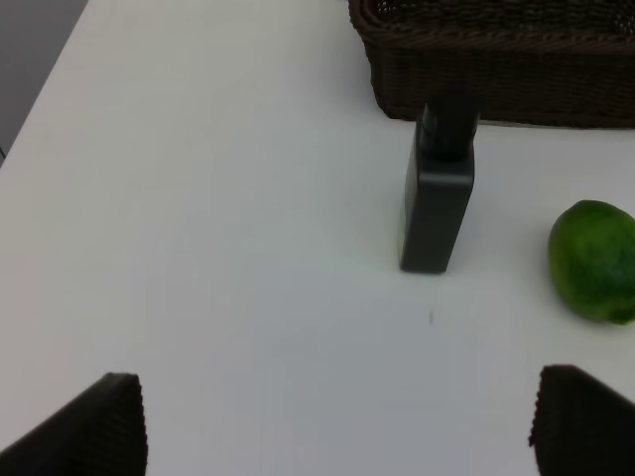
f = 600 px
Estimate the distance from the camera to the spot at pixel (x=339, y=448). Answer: ~0.361 m
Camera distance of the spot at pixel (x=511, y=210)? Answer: ~0.470 m
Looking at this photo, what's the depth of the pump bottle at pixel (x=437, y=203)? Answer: ~0.361 m
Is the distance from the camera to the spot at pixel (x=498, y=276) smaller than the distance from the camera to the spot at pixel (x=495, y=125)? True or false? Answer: True
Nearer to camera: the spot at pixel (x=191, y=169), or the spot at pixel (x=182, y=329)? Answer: The spot at pixel (x=182, y=329)
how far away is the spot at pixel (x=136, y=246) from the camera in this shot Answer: ~0.440 m
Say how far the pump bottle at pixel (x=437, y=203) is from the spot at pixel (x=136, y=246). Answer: ~0.221 m
